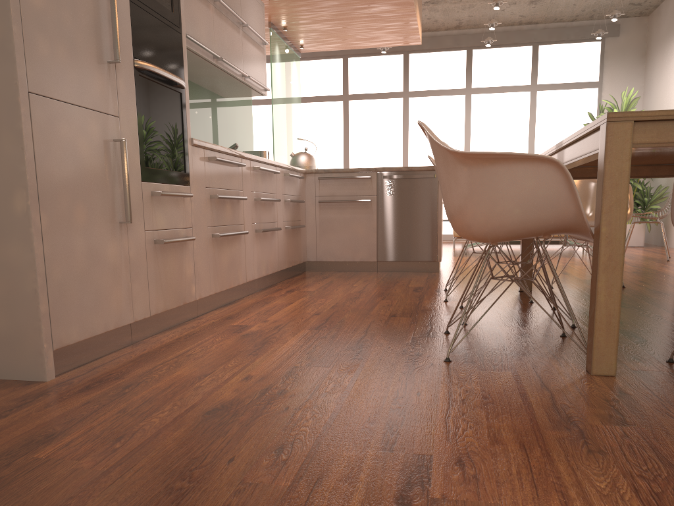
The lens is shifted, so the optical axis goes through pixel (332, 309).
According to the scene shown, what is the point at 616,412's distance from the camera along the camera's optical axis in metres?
1.53

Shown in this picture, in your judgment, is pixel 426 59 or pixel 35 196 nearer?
pixel 35 196

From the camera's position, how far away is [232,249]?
3.45m

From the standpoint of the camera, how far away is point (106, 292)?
2191mm

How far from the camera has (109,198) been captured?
2.20 metres

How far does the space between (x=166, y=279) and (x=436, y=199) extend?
292cm

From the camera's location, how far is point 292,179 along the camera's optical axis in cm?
472

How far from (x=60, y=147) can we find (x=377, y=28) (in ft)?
18.8

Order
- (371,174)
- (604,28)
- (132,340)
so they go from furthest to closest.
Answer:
(604,28) > (371,174) > (132,340)

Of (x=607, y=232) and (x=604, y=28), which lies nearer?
(x=607, y=232)

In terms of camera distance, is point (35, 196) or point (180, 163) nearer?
point (35, 196)

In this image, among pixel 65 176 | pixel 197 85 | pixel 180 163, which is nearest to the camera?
pixel 65 176

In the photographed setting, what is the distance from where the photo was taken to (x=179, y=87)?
8.99 feet

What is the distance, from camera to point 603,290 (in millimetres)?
1817

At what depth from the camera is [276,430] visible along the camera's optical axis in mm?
1432

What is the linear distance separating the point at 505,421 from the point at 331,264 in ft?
12.6

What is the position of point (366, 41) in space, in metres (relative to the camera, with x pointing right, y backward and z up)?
(0.43, -7.27, 3.35)

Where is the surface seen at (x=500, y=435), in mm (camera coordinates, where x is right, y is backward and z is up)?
(400, -1385, -299)

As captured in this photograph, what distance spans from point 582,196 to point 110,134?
135 inches

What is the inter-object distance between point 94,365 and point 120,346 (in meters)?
0.25

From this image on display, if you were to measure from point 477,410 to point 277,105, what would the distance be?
594 centimetres

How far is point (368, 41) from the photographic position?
7242mm

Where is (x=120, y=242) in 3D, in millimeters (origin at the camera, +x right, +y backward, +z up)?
(-831, -2277, 261)
